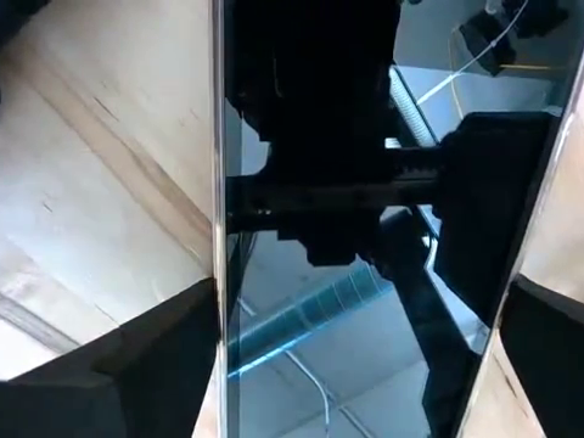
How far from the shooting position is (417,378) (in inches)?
4.15

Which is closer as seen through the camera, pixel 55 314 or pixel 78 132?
pixel 78 132

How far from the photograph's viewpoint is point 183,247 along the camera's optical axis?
0.093 metres

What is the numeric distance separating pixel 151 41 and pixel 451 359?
103 millimetres

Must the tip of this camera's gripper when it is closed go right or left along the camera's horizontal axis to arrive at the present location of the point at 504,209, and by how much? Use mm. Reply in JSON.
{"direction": "right", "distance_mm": 29}

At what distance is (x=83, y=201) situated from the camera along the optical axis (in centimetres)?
9.1

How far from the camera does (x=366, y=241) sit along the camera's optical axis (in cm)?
8.9

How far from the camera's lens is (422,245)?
8.9 centimetres

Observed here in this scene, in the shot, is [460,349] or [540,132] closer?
[540,132]

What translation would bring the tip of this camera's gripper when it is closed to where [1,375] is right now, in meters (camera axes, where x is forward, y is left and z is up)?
(0.004, 0.097, -0.024)

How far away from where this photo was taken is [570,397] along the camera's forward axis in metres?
0.072

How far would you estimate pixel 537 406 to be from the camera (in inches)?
3.21

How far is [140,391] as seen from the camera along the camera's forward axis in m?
0.066

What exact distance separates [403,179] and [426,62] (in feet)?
0.077

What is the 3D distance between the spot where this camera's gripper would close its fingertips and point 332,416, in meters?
0.039

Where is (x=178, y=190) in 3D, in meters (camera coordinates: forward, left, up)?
(0.087, 0.025, 0.006)

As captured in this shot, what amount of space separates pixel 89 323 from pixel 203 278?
35mm

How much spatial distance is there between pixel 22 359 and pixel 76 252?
39 mm

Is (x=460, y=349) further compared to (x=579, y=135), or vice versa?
(x=460, y=349)

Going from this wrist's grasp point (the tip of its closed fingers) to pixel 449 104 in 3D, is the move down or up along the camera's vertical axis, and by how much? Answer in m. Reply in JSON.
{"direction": "up", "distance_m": 0.042}

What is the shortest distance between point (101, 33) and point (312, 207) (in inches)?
2.08

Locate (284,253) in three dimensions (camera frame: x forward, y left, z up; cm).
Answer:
(9.1, 0.2, -0.8)

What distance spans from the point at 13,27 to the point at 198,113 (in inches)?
1.43

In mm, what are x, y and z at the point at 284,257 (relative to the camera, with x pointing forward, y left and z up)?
(91, 2, -9)

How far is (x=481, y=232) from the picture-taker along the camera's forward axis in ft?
0.283
